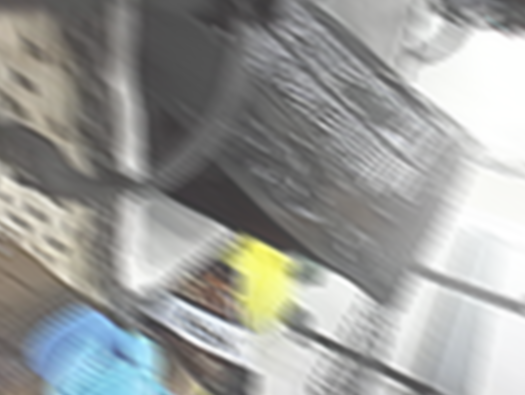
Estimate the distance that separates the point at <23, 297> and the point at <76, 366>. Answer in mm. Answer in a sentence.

The 3D distance between the point at <23, 297> and the point at <76, 366> comes to 313 mm.

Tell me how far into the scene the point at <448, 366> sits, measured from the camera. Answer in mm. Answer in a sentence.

From where the picture was taken, the point at <448, 366> is about 990 mm away.

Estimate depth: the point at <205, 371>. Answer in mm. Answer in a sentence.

The range from the camera to the point at <205, 371> is 668 mm.

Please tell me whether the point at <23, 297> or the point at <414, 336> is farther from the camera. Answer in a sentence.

Comparing how far the point at <23, 297> and the point at <414, 336> are from the camera, the farther is the point at <414, 336>.

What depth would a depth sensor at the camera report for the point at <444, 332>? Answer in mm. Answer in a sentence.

Measured from the camera, the point at <444, 332> is 1080 mm away.

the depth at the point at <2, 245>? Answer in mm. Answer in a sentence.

Looking through the camera, the point at <2, 245> is about 855 mm away.

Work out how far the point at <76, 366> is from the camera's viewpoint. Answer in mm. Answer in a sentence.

The camera sees the point at <76, 366> at a depth of 511 mm.

